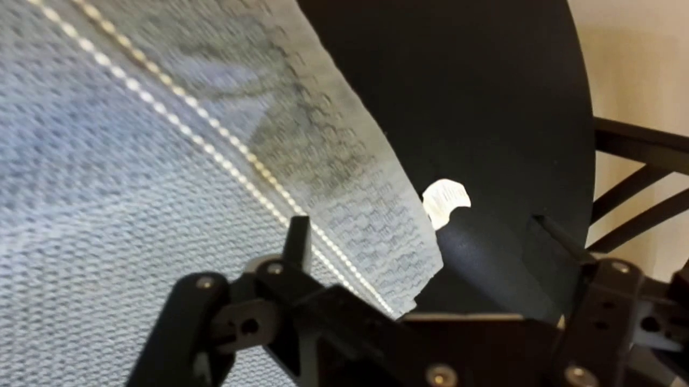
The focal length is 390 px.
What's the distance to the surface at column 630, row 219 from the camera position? approximately 47.0 centimetres
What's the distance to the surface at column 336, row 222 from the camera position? approximately 21.9 centimetres
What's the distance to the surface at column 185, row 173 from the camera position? approximately 15.8 centimetres
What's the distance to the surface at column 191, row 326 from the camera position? approximately 9.1 centimetres
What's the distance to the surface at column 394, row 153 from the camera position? approximately 21.8 centimetres
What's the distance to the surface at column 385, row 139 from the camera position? approximately 21.1 centimetres
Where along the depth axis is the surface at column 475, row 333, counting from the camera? approximately 9.1 centimetres
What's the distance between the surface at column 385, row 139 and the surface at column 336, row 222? approximately 5.3 centimetres
